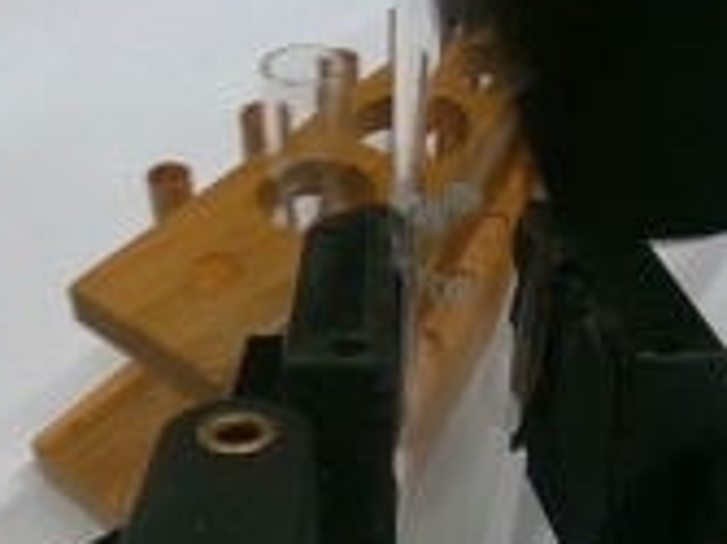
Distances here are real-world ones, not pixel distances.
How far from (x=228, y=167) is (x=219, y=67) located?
0.211 feet

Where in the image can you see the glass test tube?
(446, 272)

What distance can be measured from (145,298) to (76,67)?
0.774ft

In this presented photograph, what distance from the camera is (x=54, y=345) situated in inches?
10.39

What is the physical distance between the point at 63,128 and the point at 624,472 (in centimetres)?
30.3

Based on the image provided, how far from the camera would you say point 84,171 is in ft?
1.048

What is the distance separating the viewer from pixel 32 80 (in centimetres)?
35.9

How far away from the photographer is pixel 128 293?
160mm

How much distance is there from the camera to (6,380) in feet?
0.834

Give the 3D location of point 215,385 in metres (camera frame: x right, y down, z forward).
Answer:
(-0.023, 0.018, 0.148)

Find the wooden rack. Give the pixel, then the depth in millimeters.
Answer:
[202, 280], 163 millimeters

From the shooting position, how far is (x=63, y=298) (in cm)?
27.7

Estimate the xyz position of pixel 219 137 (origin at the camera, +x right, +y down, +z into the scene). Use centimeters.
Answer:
(-5.1, -4.8, 33.7)

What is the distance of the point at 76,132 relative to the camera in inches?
13.21

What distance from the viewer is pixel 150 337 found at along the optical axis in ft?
0.504
